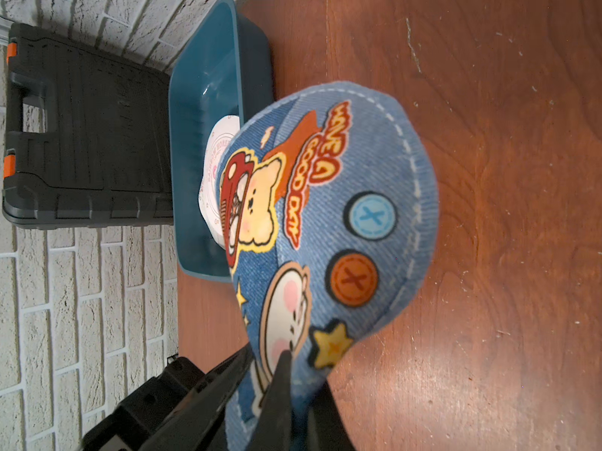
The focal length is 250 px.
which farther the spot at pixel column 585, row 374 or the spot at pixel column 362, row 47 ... The spot at pixel column 362, row 47.
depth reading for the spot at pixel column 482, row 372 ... 19.7 cm.
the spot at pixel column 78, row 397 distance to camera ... 61.2 cm.
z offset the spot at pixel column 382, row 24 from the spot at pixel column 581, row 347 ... 7.9 cm.
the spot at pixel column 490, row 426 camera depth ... 19.6 cm.
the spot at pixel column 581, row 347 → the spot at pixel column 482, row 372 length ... 6.2 cm.
